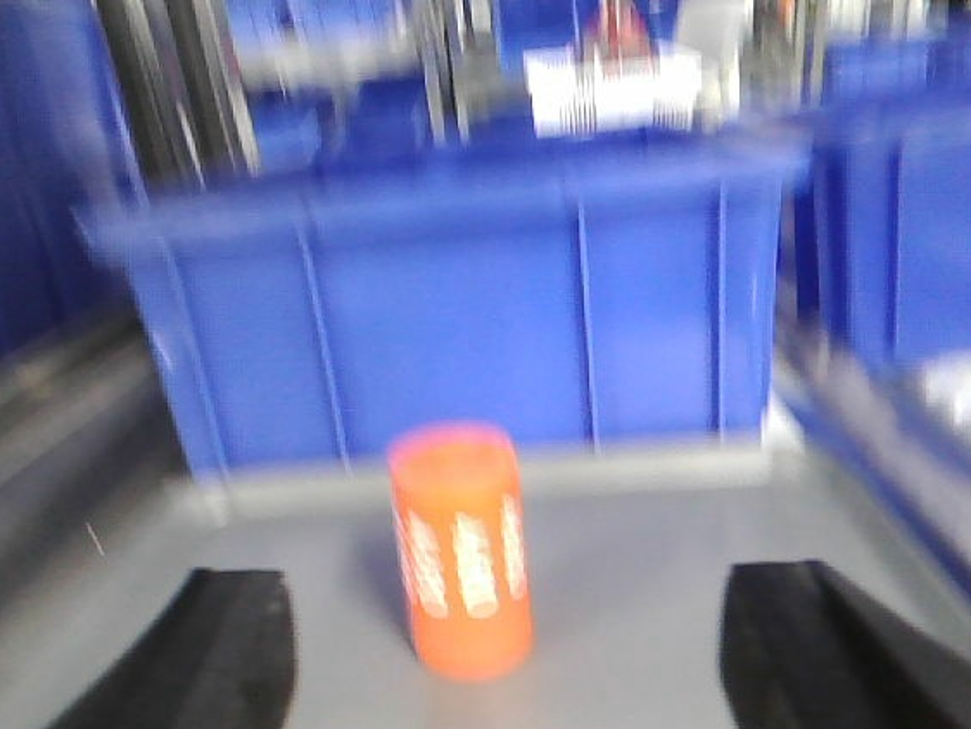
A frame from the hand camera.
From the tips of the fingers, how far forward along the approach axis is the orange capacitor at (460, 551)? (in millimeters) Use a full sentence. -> Ignoring sideways offset, the orange capacitor at (460, 551) is ahead of the fingertips along the gripper's axis by 150 mm.
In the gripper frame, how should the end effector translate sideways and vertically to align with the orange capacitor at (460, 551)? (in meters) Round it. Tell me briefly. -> Move 0.01 m left and 0.09 m down.
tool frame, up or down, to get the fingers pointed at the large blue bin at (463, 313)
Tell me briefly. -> Go down.
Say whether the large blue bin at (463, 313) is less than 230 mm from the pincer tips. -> No.
